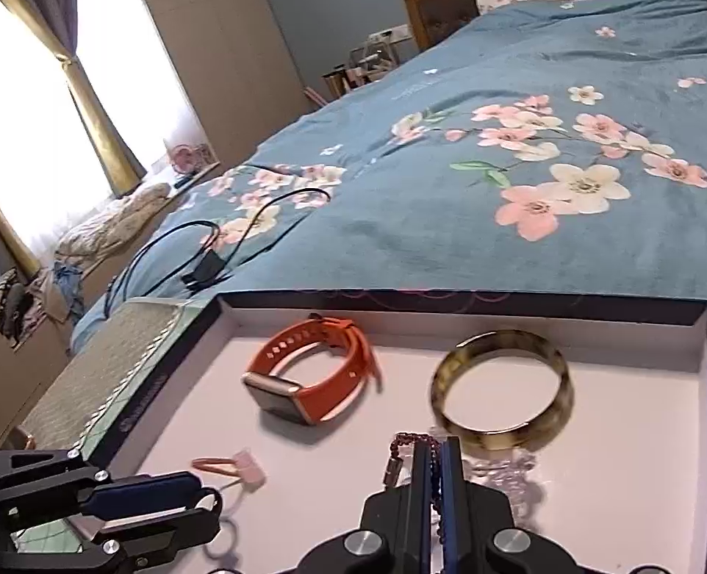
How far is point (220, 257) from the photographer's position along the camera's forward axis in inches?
29.02

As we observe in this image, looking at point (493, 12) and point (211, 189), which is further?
point (493, 12)

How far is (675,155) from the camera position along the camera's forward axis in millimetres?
446

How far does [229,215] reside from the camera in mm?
888

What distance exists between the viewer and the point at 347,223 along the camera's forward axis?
502 millimetres

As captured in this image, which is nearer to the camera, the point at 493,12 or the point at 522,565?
the point at 522,565

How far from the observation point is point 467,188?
45.2 cm

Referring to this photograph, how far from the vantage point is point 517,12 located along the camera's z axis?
1.460 meters

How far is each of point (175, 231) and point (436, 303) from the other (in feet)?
2.714

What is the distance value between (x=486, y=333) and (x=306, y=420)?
95 mm

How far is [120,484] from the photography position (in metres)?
0.169

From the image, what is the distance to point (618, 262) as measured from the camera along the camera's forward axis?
1.038 ft

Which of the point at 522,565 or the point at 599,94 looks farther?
the point at 599,94

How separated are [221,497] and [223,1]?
9.226 feet

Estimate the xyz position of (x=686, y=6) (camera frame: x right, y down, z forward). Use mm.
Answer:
(1058, -1038, 1014)

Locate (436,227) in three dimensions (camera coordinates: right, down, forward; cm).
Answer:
(7.9, -5.9, 43.5)

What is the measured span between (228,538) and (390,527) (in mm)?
136

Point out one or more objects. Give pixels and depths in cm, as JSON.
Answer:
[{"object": "blue floral duvet", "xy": [575, 167], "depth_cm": 43.8}]
